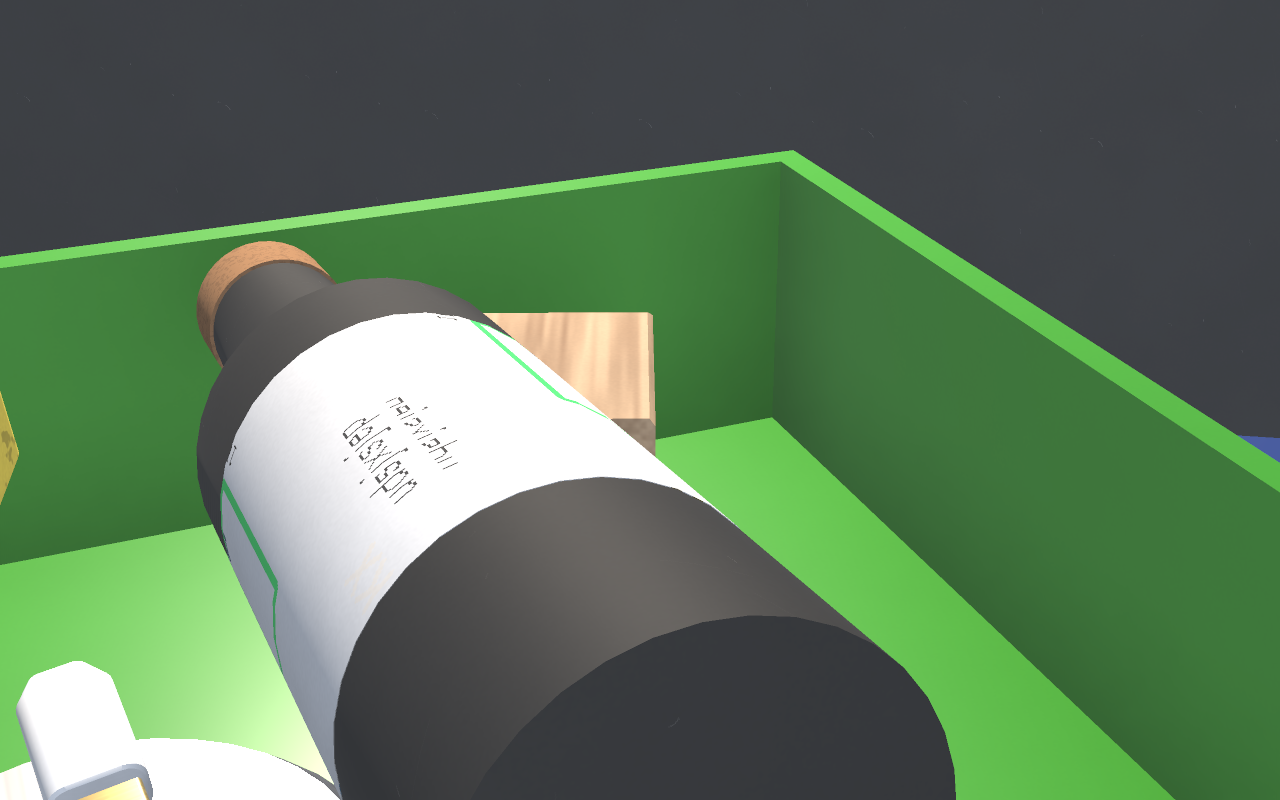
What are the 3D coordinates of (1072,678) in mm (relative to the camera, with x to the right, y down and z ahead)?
(87, 56, 351)

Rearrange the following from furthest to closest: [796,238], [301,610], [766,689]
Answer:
[796,238], [301,610], [766,689]

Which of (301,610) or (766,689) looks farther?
(301,610)

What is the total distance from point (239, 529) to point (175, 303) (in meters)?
0.150

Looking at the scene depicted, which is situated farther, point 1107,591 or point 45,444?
point 45,444

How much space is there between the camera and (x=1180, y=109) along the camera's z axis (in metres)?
0.666

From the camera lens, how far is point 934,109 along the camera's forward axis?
0.680m

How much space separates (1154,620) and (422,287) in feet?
0.485

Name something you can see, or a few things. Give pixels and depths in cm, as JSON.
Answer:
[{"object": "bottle", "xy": [513, 572], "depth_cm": 18.7}]

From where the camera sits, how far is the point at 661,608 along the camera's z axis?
0.569 feet

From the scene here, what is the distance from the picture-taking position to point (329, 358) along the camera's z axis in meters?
0.259

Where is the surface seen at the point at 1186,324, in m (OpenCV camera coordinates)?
(0.221, -0.031, 0.703)

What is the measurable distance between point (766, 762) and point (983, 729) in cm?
17.7

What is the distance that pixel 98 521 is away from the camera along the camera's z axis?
406 mm

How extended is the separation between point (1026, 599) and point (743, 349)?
12.0 cm

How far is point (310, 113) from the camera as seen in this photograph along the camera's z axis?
0.720m

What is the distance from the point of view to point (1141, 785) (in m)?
0.329

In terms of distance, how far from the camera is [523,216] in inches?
16.34
